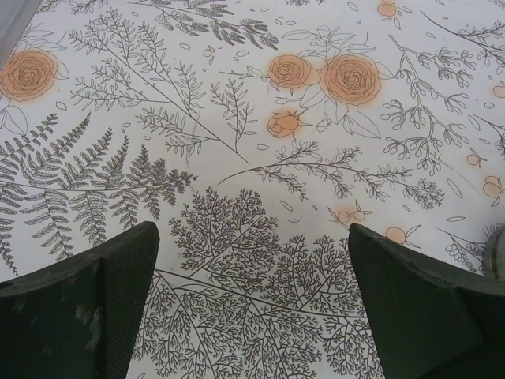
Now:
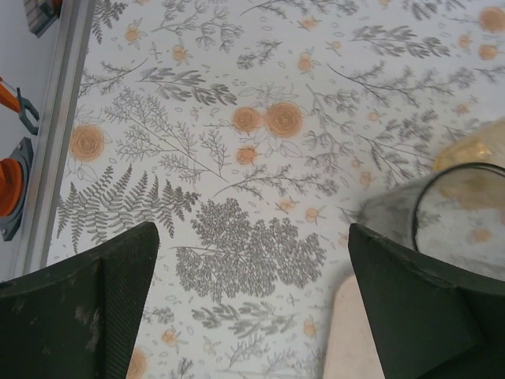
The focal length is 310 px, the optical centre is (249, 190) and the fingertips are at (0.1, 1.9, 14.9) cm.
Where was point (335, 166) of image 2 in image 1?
[438, 161]
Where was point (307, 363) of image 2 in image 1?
out of view
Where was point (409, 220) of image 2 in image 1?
out of view
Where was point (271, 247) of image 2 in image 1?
[314, 291]
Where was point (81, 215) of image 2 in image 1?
out of view
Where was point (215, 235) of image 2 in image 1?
[211, 254]
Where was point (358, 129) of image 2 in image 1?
[475, 107]
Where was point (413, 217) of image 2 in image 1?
out of view
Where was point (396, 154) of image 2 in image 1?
out of view
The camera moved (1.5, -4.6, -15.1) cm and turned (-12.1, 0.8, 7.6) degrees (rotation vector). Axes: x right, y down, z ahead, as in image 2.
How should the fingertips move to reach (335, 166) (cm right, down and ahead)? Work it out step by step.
Match in image 1: (438, 161)
Lens distortion: small
Corrected for the turn = (438, 161) rotated by (12.1, -0.8, -7.6) degrees = (432, 67)
Shift in y = 67 − 166 = -99 px
Pixels from centre = 67 − 190 = -123 px
Depth = (focal length × move down − pixels from centre × move ahead) ÷ shift = (310 × (-4.6) − (-123) × (-15.1)) ÷ (-99) = (-1426 − 1857.3) ÷ (-99) = -3283.3 ÷ (-99) = 33.2 cm
Right of the camera = (x − centre x) × depth ÷ focal length = (335 − 249) × 33.2 ÷ 310 = 9.2 cm
Down from the camera = (y − centre y) × depth ÷ focal length = (166 − 190) × 33.2 ÷ 310 = -2.6 cm
From the fingertips = (right, down, depth) − fingertips = (9.2, -2.6, 33.2) − (0.1, 1.9, 14.9) = (9.1, -4.5, 18.3) cm
Between the fingers? no
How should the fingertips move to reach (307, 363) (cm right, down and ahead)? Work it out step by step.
Match in image 1: out of view, so can't triangulate
Depth ≈ 31.5 cm
Right of the camera ≈ 5.9 cm
Down from the camera ≈ 17.8 cm
From the fingertips = (right, down, depth) − fingertips = (5.9, 17.8, 31.5) − (0.1, 1.9, 14.9) = (5.8, 15.9, 16.6) cm
Between the fingers? no
